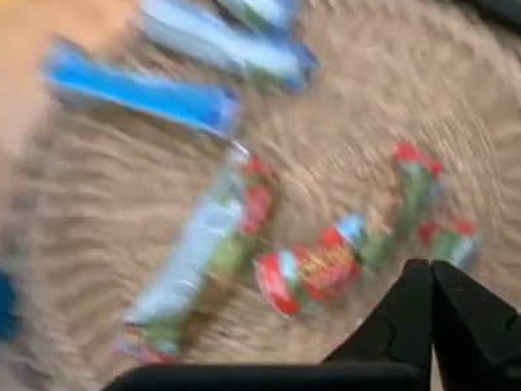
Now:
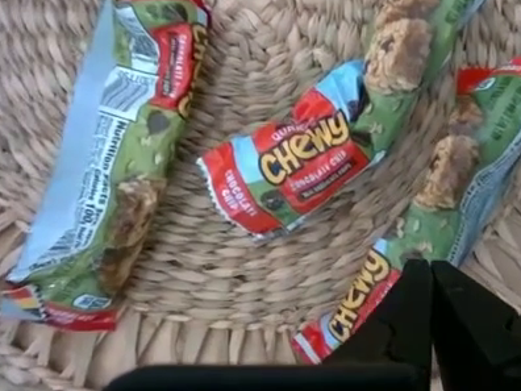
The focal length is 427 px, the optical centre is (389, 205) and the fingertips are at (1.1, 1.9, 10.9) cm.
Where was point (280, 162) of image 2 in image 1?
[308, 267]
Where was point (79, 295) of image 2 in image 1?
[164, 341]
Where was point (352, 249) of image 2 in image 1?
[344, 334]
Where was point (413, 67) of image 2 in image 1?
[392, 221]
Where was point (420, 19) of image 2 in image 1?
[399, 196]
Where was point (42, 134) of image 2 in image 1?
[162, 241]
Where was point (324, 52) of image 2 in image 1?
[343, 210]
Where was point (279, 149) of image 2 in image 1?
[307, 258]
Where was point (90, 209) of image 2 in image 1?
[184, 287]
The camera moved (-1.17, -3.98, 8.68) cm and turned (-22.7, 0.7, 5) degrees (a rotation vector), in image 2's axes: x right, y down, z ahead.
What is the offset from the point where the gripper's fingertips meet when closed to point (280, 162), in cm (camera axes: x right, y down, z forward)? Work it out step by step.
Match in image 1: (308, 267)
Lens distortion: small
Without the rotation = (308, 267) rotated by (22.7, -0.7, -5) degrees = (299, 103)
Shift in y = 103 - 162 = -59 px
Pixels from centre = 103 - 205 = -102 px
Depth = (focal length * move down - pixels from centre * move ahead) / shift = (427 * (-3.98) - (-102) * 8.68) / (-59) = (-1699.46 - (-885.36)) / (-59) = -814.1 / (-59) = 13.8 cm
Right of the camera = (x - centre x) * depth / focal length = (280 - 389) * 13.8 / 427 = -3.5 cm
Down from the camera = (y - centre y) * depth / focal length = (162 - 205) * 13.8 / 427 = -1.4 cm
Offset = (right, down, depth) - fingertips = (-3.5, -1.4, 13.8) - (1.1, 1.9, 10.9) = (-4.6, -3.3, 2.9) cm
Between the fingers? no
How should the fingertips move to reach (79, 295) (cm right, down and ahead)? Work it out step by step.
Match in image 1: (164, 341)
Lens distortion: small
Without the rotation = (164, 341) rotated by (22.7, -0.7, -5) degrees = (174, 186)
Shift in y = 186 - 295 = -109 px
Pixels from centre = 186 - 205 = -19 px
Depth = (focal length * move down - pixels from centre * move ahead) / shift = (427 * (-3.98) - (-19) * 8.68) / (-109) = (-1699.46 - (-164.92)) / (-109) = -1534.54 / (-109) = 14.1 cm
Right of the camera ≈ -10.4 cm
Down from the camera ≈ 3.0 cm
Offset = (right, down, depth) - fingertips = (-10.4, 3.0, 14.1) - (1.1, 1.9, 10.9) = (-11.5, 1.1, 3.2) cm
Between the fingers? no
